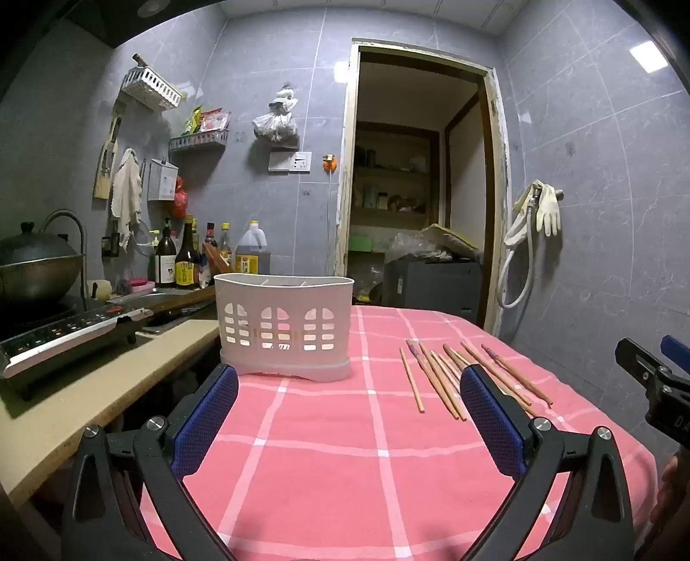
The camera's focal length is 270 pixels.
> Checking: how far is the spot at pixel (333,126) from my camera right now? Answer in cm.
roughly 93.8 cm
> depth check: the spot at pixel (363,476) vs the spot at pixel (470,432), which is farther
the spot at pixel (470,432)
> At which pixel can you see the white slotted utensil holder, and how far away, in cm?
(283,325), 31.4 cm
